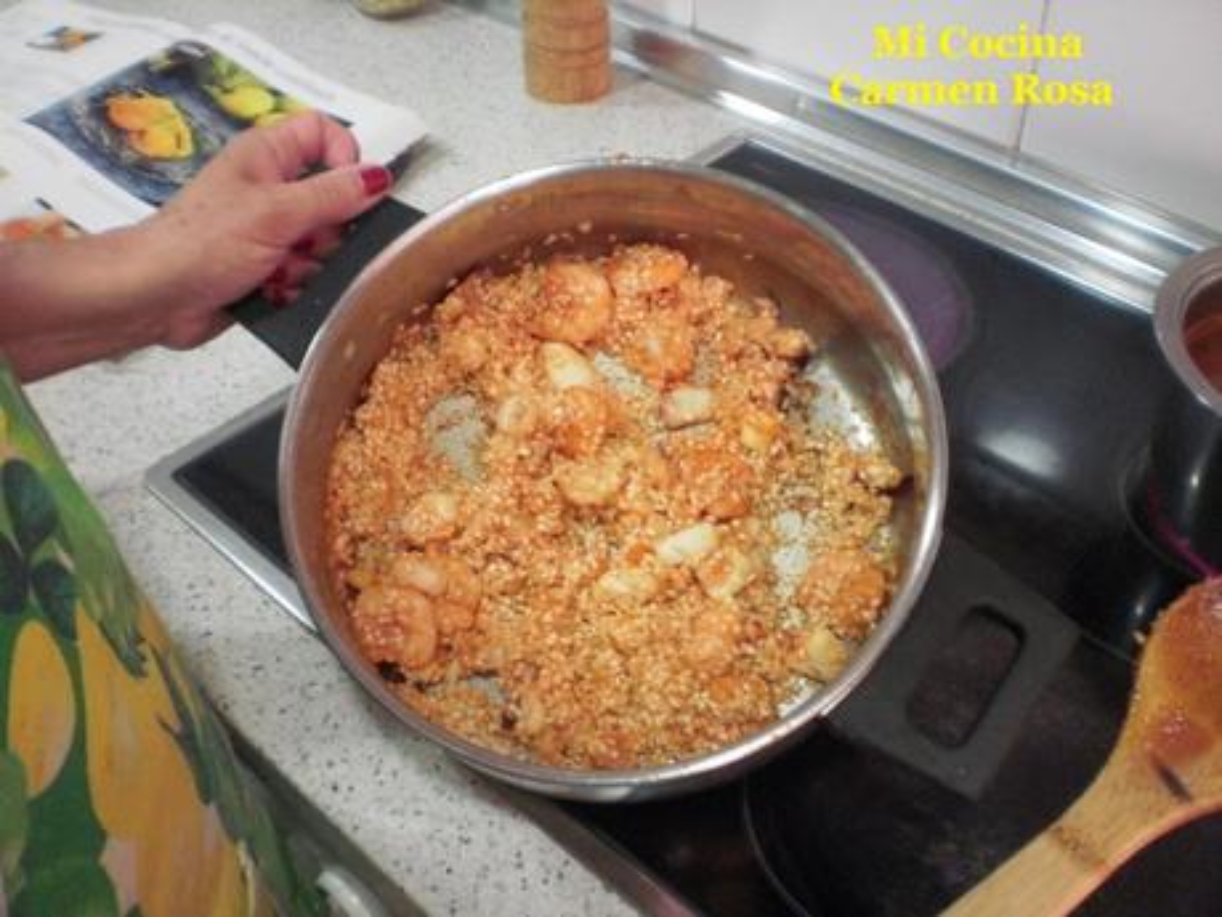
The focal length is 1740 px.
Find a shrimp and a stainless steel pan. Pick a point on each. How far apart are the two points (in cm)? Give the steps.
Shrimp: at (846, 591), depth ≈ 62.9 cm
Stainless steel pan: at (726, 248), depth ≈ 72.0 cm
Offset across the image ≈ 14.0 cm
Depth offset = 72.0 - 62.9 = 9.1 cm
Distance = √(offset across the image² + depth offset²) = √(14.0² + 9.1²) = 16.7 cm
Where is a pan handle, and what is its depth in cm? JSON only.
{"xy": [960, 673], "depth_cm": 60.9}
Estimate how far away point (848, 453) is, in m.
0.68
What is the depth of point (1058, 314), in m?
0.73
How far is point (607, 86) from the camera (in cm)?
86.3
